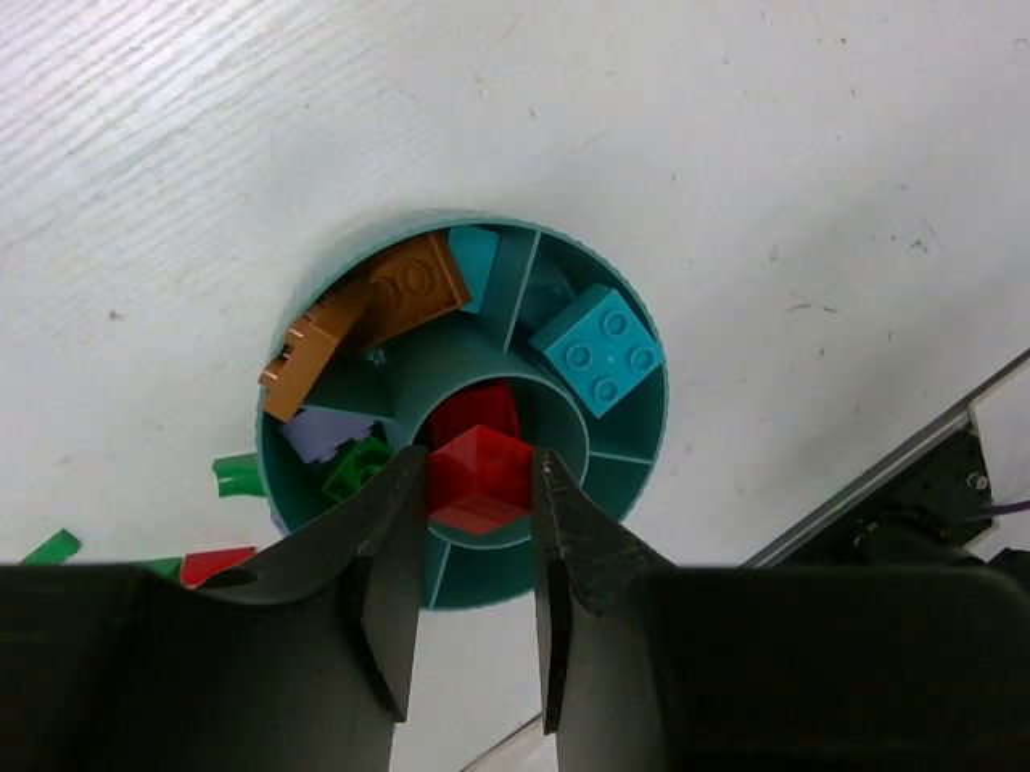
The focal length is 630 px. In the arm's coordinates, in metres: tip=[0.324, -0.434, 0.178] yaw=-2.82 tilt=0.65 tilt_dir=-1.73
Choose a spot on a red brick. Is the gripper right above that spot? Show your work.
Red brick: pixel (482, 478)
Going straight down, the gripper lands at: (480, 463)
Error right in the picture: about -0.003 m
Error up in the picture: about 0.001 m
Picture right, in the arm's axes = (cos(yaw), sin(yaw)) = (cos(-2.82), sin(-2.82)) = (-0.949, -0.316)
Picture up, in the arm's axes = (-sin(yaw), cos(yaw)) = (0.316, -0.949)
Move = error right * picture right + error up * picture up = -0.003 * (-0.949, -0.316) + 0.001 * (0.316, -0.949) = (0.003, 0.000) m
New position = tip + move = (0.324, -0.434) + (0.003, 0.000) = (0.327, -0.434) m
Distance to move = sqrt(0.003^2 + 0.000^2) = 0.003 m
Lined up (within 0.02 m)? 0.003 < 0.02, so yes
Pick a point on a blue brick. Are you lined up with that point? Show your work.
Blue brick: pixel (601, 353)
Going straight down, the gripper lands at: (480, 463)
Error right in the picture: about 0.057 m
Error up in the picture: about 0.009 m
Picture right, in the arm's axes = (cos(yaw), sin(yaw)) = (cos(-2.82), sin(-2.82)) = (-0.949, -0.316)
Picture up, in the arm's axes = (-sin(yaw), cos(yaw)) = (0.316, -0.949)
Move = error right * picture right + error up * picture up = 0.057 * (-0.949, -0.316) + 0.009 * (0.316, -0.949) = (-0.051, -0.027) m
New position = tip + move = (0.324, -0.434) + (-0.051, -0.027) = (0.273, -0.461) m
Distance to move = sqrt((-0.051)^2 + (-0.027)^2) = 0.058 m
Lined up (within 0.02 m)? 0.058 >= 0.02, so no
